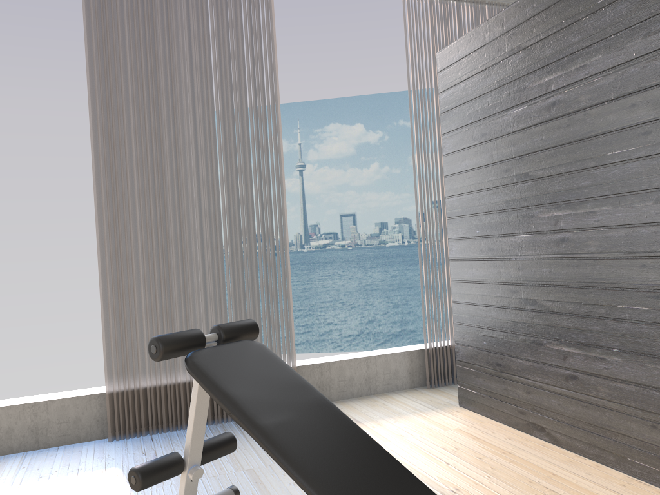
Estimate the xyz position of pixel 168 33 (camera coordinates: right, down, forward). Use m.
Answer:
(-0.96, -1.27, 3.38)

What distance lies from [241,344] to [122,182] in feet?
5.52

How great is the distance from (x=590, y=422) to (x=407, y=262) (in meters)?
30.1

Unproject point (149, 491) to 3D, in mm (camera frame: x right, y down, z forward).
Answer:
(-779, 1051, 2463)

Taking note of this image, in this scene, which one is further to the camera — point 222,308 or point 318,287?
point 318,287

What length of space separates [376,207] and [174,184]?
2965 cm

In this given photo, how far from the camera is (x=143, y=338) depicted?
10.8 feet

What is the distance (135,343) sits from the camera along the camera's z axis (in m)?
3.27

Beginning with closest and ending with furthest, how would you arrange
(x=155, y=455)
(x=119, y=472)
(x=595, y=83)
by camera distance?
(x=595, y=83) → (x=119, y=472) → (x=155, y=455)

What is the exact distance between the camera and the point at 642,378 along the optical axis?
2228mm

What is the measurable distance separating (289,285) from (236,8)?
175cm

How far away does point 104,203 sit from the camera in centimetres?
320

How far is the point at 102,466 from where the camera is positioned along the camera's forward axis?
9.18 ft

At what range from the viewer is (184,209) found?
3.36m

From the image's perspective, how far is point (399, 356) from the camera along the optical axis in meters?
3.92

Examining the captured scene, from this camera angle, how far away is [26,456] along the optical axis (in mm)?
3024

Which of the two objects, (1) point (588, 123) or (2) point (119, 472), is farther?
(2) point (119, 472)

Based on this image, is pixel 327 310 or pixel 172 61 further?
pixel 327 310

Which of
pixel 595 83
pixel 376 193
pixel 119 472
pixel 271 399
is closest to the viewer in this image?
pixel 271 399

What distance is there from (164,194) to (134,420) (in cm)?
130

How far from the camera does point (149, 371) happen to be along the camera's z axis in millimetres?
3281

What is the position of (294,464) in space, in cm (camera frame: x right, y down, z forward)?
(-10, 58, 154)

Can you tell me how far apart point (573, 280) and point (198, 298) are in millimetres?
2050
